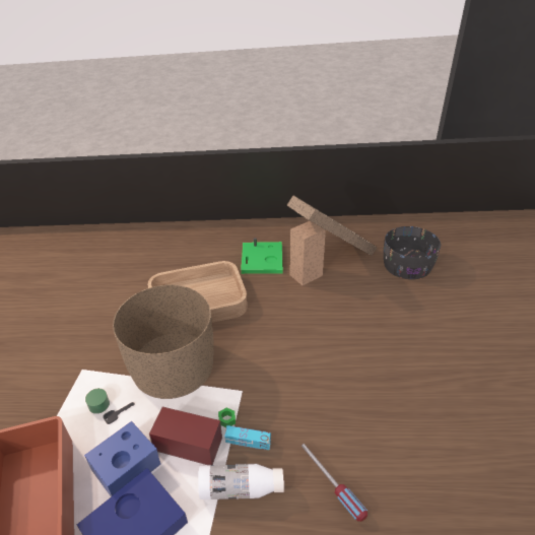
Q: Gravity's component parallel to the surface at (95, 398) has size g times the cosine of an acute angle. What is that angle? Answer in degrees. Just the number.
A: 89
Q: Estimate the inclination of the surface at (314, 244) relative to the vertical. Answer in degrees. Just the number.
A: 0
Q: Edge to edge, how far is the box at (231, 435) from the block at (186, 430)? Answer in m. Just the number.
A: 0.006
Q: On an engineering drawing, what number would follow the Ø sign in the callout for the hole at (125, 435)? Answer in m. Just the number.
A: 0.014
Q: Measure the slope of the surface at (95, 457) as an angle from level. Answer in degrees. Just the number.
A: 1
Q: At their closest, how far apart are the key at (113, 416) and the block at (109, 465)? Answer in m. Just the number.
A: 0.048
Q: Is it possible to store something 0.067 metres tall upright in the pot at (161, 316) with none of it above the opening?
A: yes
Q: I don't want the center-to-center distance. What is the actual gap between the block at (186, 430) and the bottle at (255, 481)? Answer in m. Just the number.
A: 0.013
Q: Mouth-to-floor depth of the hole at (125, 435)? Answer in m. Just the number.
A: 0.007
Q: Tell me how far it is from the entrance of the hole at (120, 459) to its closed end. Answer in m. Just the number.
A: 0.012
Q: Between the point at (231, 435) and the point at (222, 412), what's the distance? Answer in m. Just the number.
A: 0.047
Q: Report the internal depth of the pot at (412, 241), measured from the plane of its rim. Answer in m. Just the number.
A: 0.052
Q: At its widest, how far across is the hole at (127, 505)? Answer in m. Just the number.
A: 0.034
